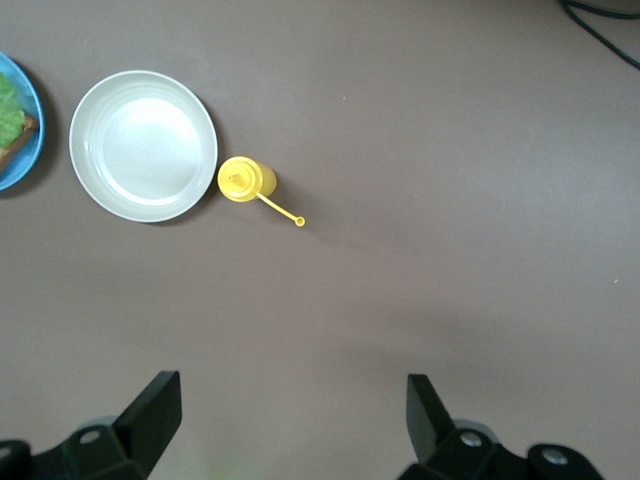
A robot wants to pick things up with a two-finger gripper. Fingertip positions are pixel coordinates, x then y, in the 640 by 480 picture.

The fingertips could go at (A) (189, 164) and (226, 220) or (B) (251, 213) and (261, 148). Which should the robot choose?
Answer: B

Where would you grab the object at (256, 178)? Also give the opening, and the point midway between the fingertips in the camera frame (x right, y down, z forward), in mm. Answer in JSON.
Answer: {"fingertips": [[222, 157], [267, 214]], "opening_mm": 79, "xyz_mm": [-85, -61, 429]}

